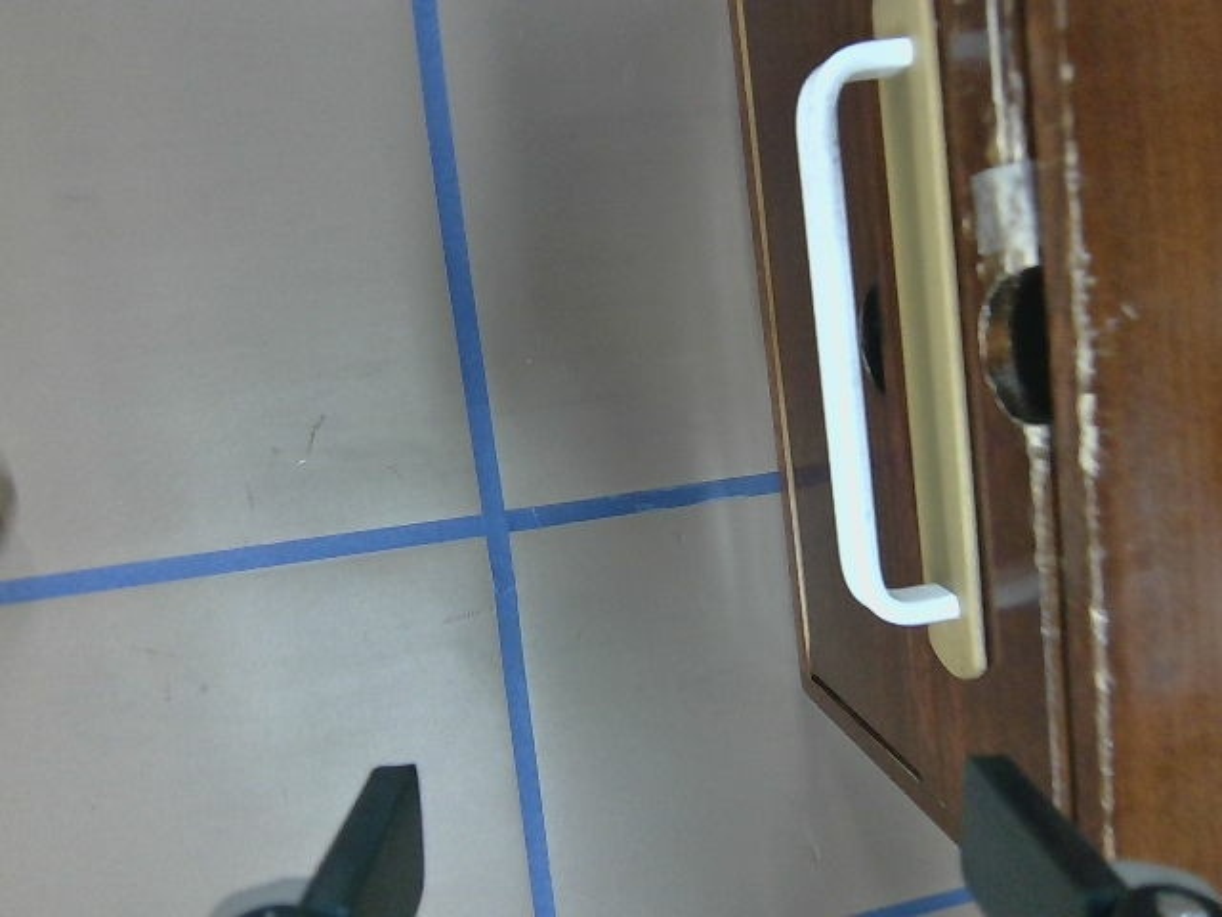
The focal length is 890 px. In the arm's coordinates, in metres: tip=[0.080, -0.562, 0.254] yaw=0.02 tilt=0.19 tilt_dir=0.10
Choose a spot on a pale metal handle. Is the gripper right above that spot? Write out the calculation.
Pale metal handle: at (909, 606)
Going straight down, the gripper lands at: (546, 538)
Gap right in the image: about 0.092 m
Gap up in the image: about 0.003 m
Image right, in the arm's axes = (cos(yaw), sin(yaw)) = (cos(0.02), sin(0.02)) = (1.000, 0.020)
Image up, in the arm's axes = (-sin(yaw), cos(yaw)) = (-0.020, 1.000)
Move = gap right * image right + gap up * image up = 0.092 * (1.000, 0.020) + 0.003 * (-0.020, 1.000) = (0.092, 0.005) m
Target = tip + move = (0.080, -0.562) + (0.092, 0.005) = (0.172, -0.557) m
Length of the move = sqrt(0.092^2 + 0.005^2) = 0.092 m
Lined up (within 0.02 m)? 0.092 >= 0.02, so no
